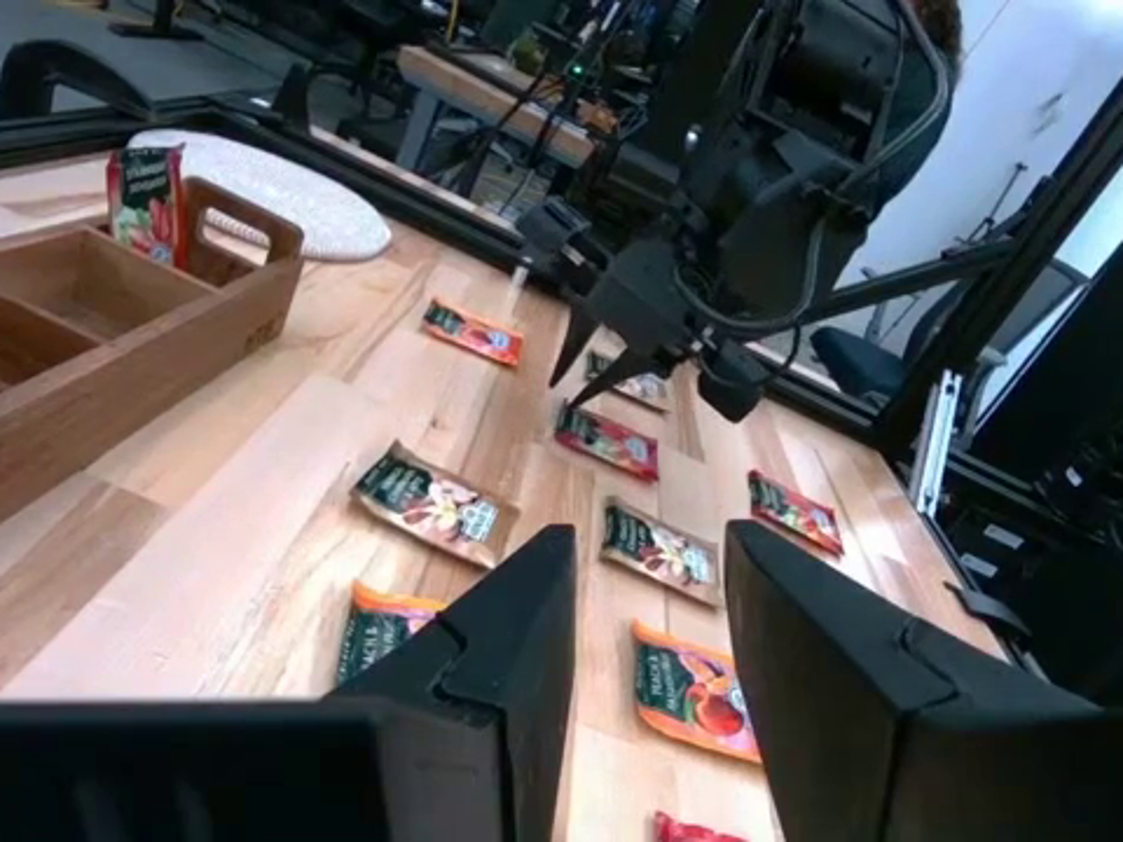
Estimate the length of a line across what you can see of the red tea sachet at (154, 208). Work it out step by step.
True span ≈ 3.5 cm
Opposite edges: (111, 208), (183, 208)
Span in the image = 183 - 111 = 72 px
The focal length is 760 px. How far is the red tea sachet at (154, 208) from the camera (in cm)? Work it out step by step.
Depth = focal length * true span / span in the image = 760 * 3.5 / 72 = 36.9 cm
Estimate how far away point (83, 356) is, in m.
0.27
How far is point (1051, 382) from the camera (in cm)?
262.8
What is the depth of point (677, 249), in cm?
42.3
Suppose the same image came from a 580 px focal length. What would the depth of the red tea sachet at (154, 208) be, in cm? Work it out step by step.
Depth = focal length * true span / span in the image = 580 * 3.5 / 72 = 28.2 cm
